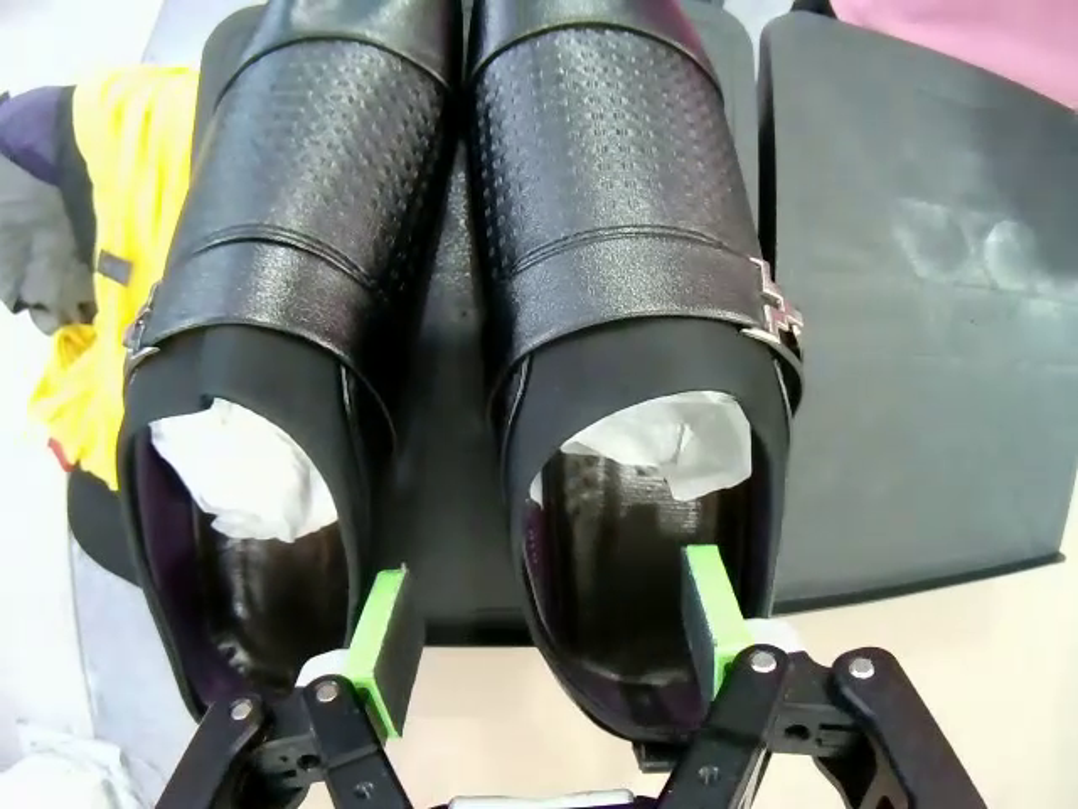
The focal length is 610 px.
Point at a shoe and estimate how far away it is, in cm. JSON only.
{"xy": [634, 295], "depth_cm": 12.6}
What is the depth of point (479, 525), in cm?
23.0
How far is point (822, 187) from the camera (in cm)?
21.3
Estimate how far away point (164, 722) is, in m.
1.123
